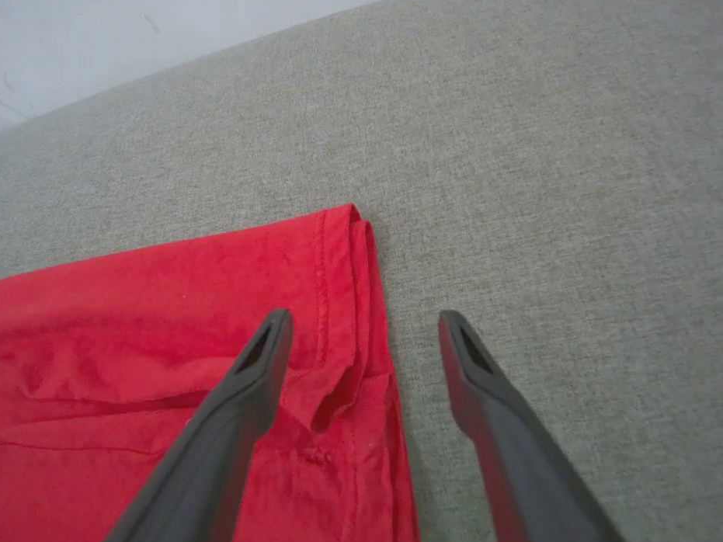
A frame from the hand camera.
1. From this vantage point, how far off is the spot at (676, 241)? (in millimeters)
157
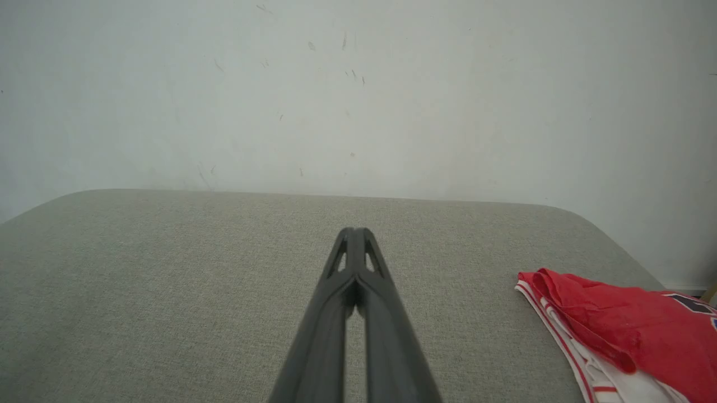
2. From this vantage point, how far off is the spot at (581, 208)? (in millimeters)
610
